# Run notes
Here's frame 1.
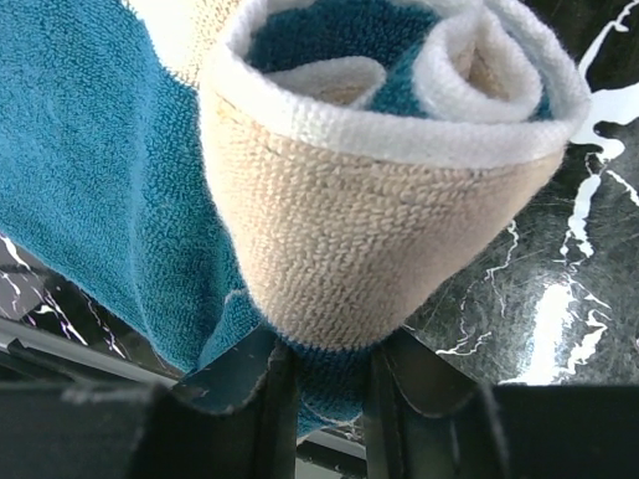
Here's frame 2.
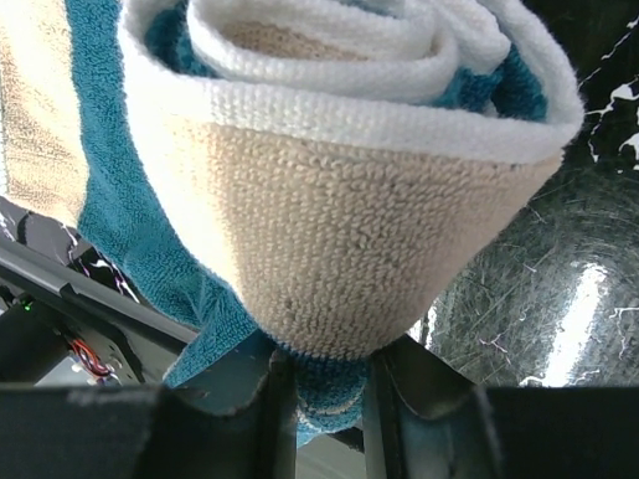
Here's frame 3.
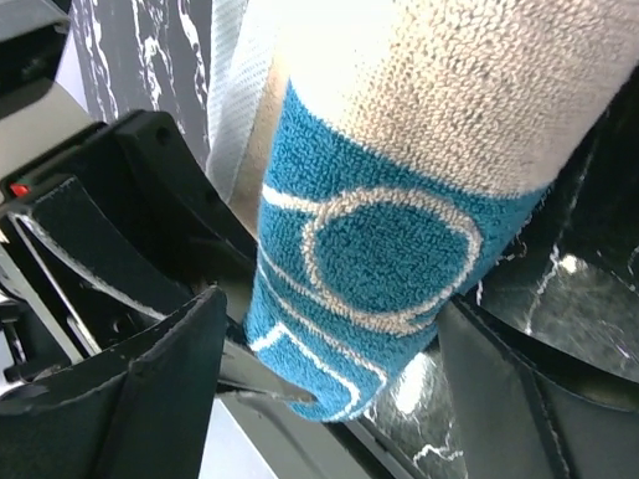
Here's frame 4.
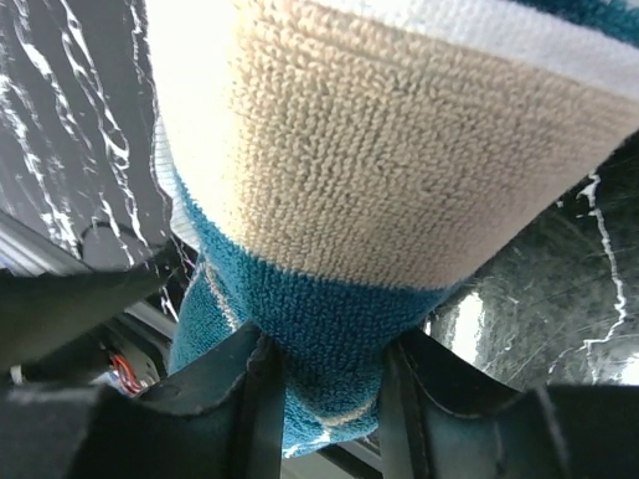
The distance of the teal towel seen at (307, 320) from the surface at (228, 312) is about 53 mm.
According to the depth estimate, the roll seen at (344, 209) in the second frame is 72 mm from the camera.
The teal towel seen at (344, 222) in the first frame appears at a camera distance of 76 mm.
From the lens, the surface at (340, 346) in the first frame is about 102 mm away.
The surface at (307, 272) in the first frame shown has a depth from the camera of 87 mm.
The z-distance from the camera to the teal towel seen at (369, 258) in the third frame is 123 mm.
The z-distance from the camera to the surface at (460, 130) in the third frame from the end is 64 mm.
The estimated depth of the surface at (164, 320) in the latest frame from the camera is 369 mm.
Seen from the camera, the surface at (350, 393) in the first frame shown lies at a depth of 119 mm.
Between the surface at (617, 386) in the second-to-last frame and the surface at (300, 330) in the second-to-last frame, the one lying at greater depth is the surface at (300, 330) in the second-to-last frame.
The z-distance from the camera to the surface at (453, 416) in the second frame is 38 mm.
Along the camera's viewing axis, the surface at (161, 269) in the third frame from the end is 196 mm out.
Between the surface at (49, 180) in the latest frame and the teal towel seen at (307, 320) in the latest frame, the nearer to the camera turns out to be the teal towel seen at (307, 320) in the latest frame.
